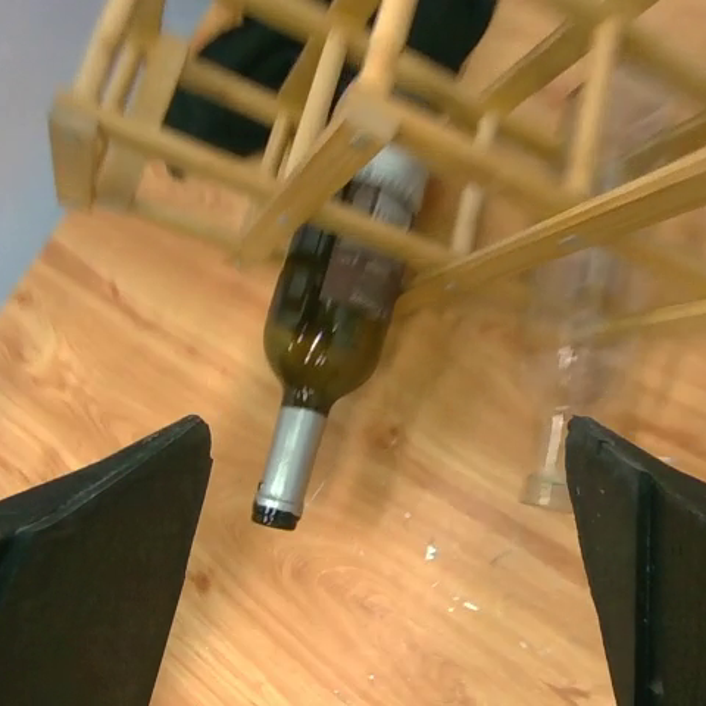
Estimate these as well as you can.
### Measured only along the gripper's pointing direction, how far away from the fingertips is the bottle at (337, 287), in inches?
Around 7 in to go.

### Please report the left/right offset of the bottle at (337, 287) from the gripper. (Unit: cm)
Roughly 4 cm to the left.

